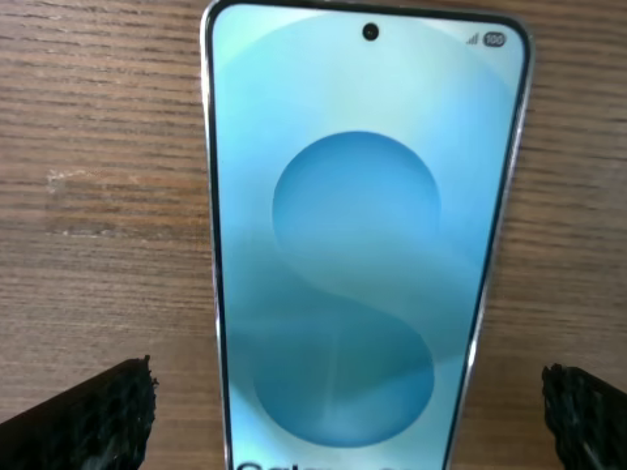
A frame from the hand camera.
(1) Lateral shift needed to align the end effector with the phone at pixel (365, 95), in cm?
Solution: right by 0.2
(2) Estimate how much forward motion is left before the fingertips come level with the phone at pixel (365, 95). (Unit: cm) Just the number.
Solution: 2.6
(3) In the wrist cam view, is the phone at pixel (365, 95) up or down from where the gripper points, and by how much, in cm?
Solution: up by 5.9
